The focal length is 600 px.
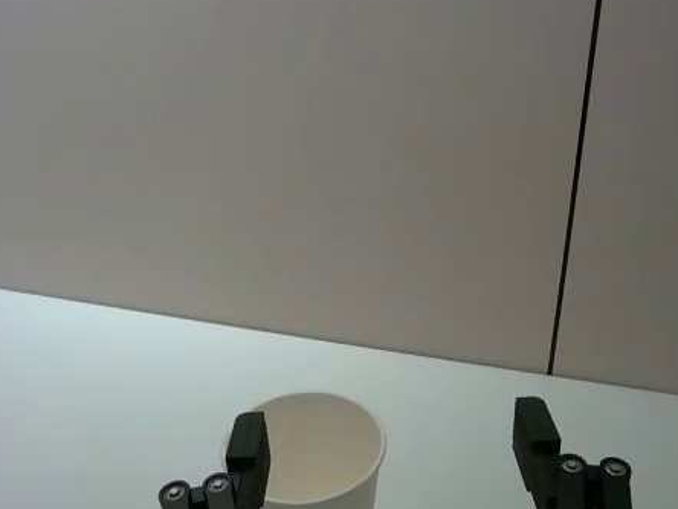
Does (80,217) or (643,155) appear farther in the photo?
(80,217)

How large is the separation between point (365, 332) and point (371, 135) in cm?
20.2

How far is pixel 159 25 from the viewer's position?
1.783ft

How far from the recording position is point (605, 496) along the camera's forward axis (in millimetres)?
130

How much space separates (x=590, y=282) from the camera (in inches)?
20.02

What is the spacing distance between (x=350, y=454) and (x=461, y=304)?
0.237m

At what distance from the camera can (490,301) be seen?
54.9 cm

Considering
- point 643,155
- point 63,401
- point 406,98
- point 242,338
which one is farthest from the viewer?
point 242,338

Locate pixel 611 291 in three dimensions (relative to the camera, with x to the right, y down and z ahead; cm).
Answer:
(23.6, 3.2, 50.6)

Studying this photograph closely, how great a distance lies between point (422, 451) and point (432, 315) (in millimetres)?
141

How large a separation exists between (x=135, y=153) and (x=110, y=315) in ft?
0.613

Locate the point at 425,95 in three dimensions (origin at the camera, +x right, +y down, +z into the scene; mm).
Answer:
(72, -131, 492)

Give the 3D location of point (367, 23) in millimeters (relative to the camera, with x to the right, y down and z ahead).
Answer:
(23, -187, 483)

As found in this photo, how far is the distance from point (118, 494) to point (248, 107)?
0.334m

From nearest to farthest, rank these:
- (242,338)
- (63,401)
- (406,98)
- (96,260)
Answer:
(406,98) < (63,401) < (242,338) < (96,260)

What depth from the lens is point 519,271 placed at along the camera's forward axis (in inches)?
20.75

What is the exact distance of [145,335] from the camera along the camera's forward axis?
642 millimetres

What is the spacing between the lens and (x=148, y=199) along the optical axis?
0.629 metres

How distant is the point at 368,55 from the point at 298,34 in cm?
6.3

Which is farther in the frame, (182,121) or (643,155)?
(182,121)

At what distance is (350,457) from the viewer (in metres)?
0.363

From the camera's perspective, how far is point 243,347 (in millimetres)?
616

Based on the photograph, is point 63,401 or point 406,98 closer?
point 406,98
